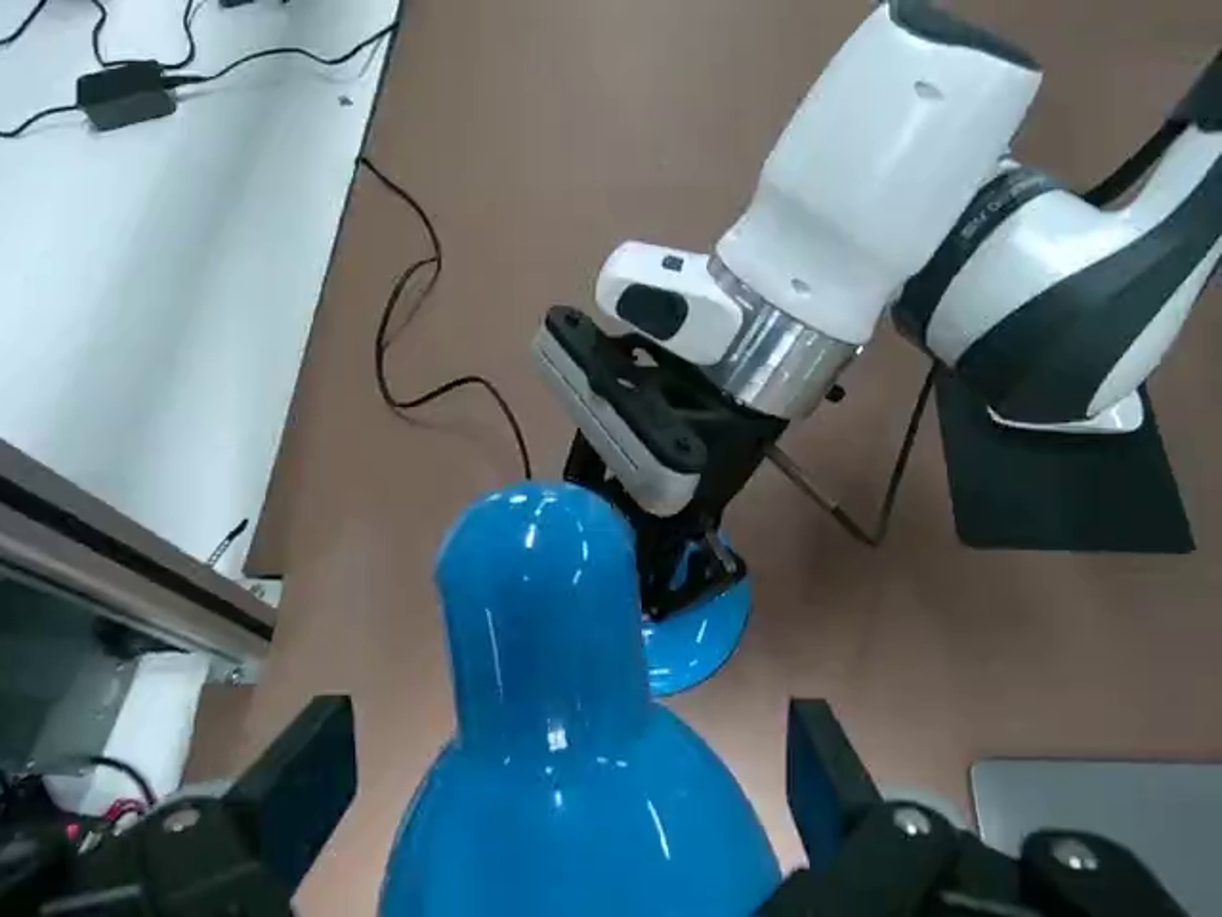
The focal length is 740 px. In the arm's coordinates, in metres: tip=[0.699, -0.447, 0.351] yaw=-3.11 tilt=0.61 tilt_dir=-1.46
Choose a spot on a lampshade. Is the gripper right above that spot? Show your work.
Lampshade: at (575, 765)
Where the gripper would land: (575, 709)
Gap right in the picture ≈ 0.001 m
Gap up in the picture ≈ -0.011 m
Picture right, in the arm's axes = (cos(yaw), sin(yaw)) = (cos(-3.11), sin(-3.11)) = (-1.000, -0.032)
Picture up, in the arm's axes = (-sin(yaw), cos(yaw)) = (0.032, -1.000)
Move = gap right × picture right + gap up × picture up = 0.001 × (-1.000, -0.032) + (-0.011) × (0.032, -1.000) = (-0.001, 0.011) m
Target = tip + move = (0.699, -0.447) + (-0.001, 0.011) = (0.698, -0.436) m
Distance to move = √((-0.001)² + 0.011²) = 0.011 m
Lined up (within 0.02 m)? 0.011 < 0.02, so yes
